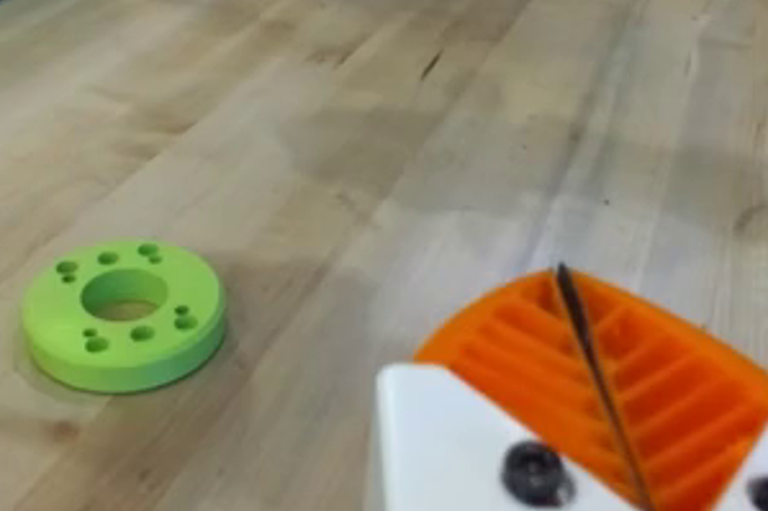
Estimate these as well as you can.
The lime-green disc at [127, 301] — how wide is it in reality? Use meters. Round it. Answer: 0.09 meters
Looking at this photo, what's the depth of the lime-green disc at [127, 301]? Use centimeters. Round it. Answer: 43 centimeters
